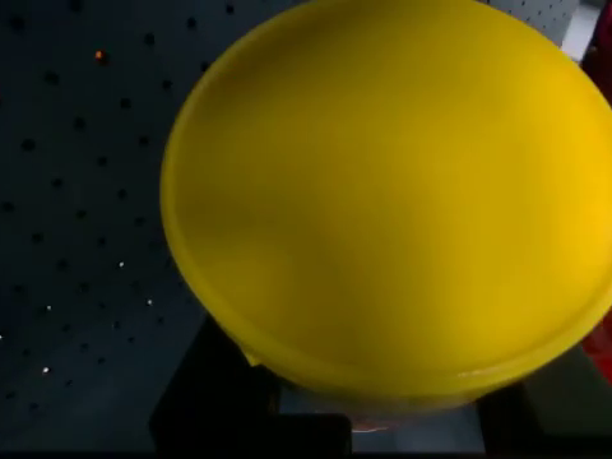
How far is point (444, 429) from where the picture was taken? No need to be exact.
260 millimetres
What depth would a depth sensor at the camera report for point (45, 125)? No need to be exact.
226 millimetres
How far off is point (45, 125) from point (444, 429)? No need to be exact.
292 millimetres
